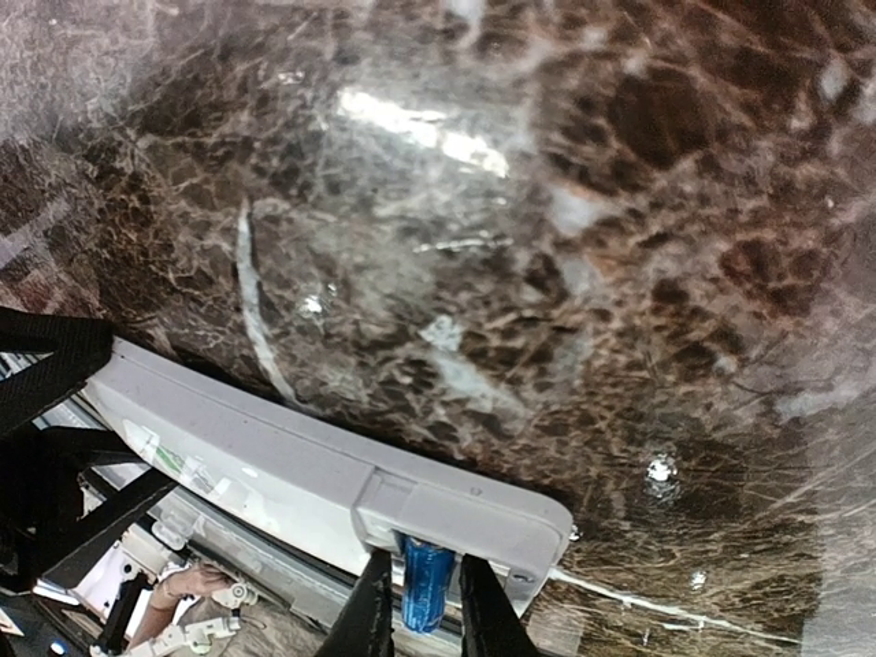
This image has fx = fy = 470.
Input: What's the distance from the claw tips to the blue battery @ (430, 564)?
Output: 1.6 cm
